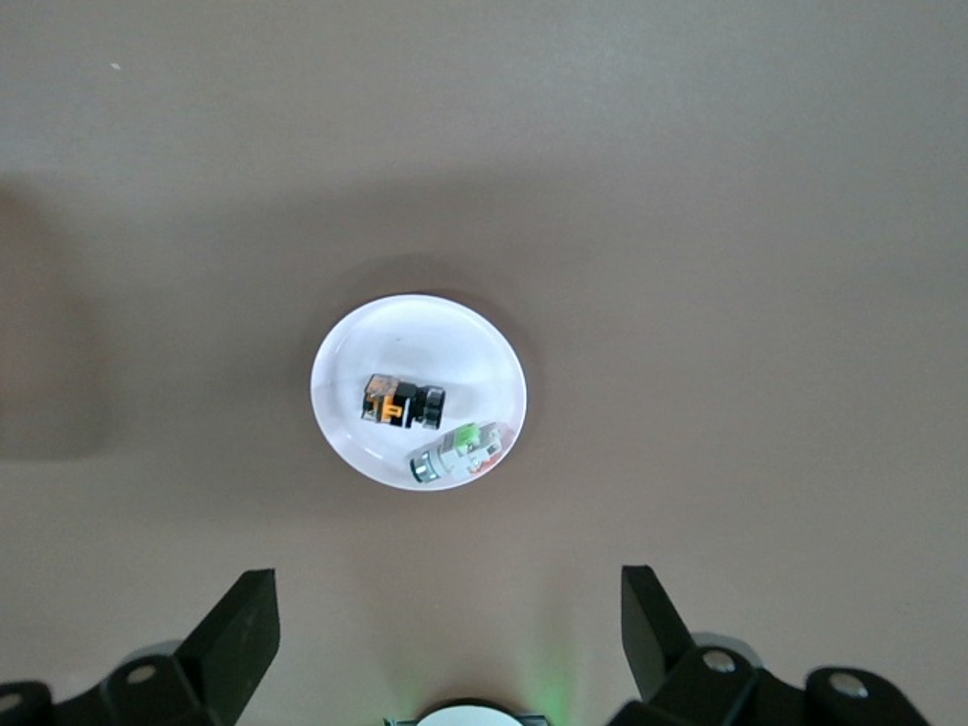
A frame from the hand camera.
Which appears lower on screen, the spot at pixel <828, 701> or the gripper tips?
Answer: The spot at pixel <828, 701>.
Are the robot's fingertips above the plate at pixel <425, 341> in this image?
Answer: No.
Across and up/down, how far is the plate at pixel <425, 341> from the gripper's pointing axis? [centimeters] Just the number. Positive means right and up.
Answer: -3.8, 4.1
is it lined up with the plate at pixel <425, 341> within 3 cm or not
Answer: No.
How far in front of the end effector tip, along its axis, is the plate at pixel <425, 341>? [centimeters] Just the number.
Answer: 34.0
